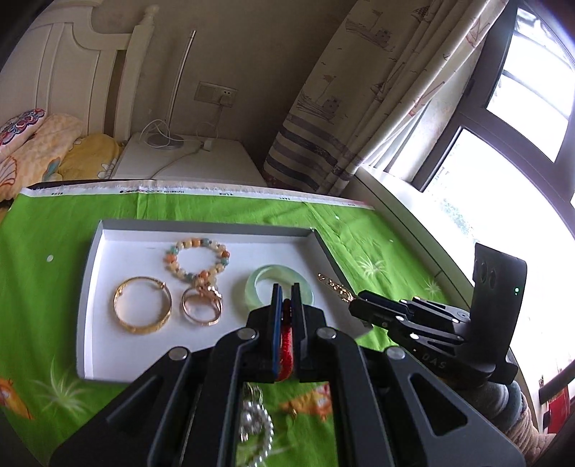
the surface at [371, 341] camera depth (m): 0.247
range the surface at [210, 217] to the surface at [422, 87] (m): 0.596
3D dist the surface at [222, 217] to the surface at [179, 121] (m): 0.742
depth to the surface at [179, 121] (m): 0.772
